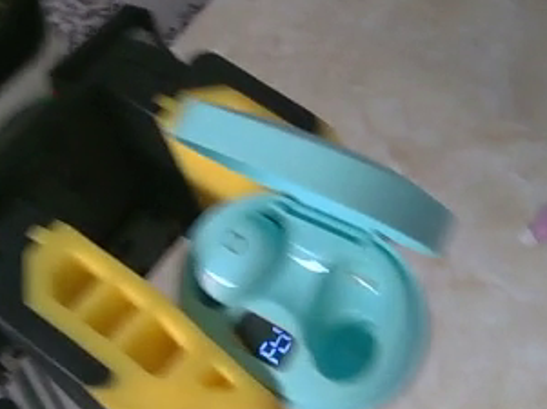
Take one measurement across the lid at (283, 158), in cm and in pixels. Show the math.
Physical span ≈ 5.4 cm
Opposite edges: (181, 113), (447, 231)
Span in the image = √((447 - 181)² + (231 - 113)²) = 291 px
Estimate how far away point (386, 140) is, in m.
0.533
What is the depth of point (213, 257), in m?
0.156
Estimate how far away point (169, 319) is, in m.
0.152
